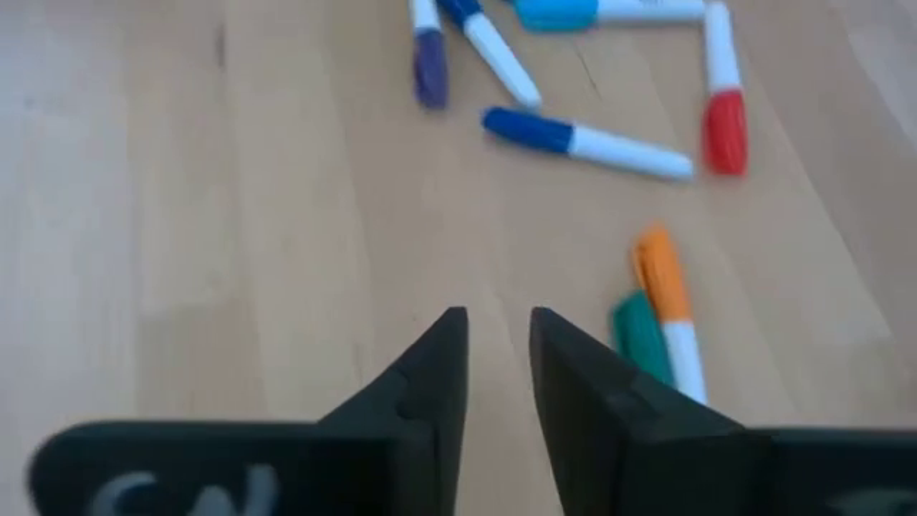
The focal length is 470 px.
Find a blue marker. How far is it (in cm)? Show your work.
Pixel: (555, 136)
Opposite edges: (483, 119), (693, 168)
Span in pixels = sqrt((693 - 483)^2 + (168 - 119)^2) = 216 px
True span: about 9.0 cm
Depth = focal length * true span / span in pixels = 470 * 9.0 / 216 = 19.6 cm
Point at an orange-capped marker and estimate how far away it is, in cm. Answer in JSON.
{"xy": [656, 265], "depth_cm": 17.7}
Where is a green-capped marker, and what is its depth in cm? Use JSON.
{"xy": [638, 334], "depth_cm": 16.9}
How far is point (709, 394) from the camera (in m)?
0.171
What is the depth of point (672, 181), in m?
0.198
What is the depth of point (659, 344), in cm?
16.6
